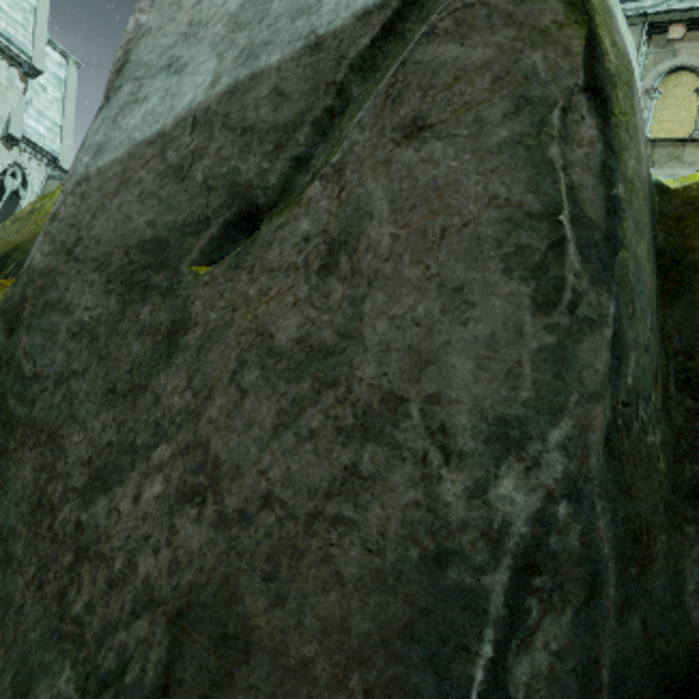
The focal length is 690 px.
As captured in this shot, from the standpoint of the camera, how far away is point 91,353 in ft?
7.13

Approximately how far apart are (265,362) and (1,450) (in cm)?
107

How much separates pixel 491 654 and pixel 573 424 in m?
0.50

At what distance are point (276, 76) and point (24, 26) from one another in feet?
107

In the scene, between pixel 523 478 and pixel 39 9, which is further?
pixel 39 9

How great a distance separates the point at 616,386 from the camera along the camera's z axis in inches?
67.5

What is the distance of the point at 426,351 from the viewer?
174cm

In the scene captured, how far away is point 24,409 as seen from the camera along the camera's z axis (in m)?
2.21

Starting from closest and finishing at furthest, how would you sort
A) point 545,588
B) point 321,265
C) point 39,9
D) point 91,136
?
point 545,588
point 321,265
point 91,136
point 39,9

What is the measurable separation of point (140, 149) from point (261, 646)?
1.83 meters

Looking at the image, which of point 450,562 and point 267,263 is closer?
point 450,562

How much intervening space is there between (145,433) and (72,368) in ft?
1.51

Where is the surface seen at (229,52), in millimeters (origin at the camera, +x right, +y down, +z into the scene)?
(-473, -1168, 2558)

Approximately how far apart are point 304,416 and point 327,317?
0.91 ft

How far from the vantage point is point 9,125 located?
2780 cm

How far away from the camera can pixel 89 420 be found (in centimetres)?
206

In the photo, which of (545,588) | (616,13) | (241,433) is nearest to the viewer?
(545,588)

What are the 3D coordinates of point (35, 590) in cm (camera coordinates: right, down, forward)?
(-90, 68, 190)

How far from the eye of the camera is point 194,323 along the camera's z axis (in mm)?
2048

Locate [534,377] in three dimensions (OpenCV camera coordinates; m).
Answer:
(0.40, 0.05, 1.65)

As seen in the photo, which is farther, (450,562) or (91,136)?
(91,136)

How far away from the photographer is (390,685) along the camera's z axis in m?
1.55

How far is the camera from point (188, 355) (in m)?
1.99
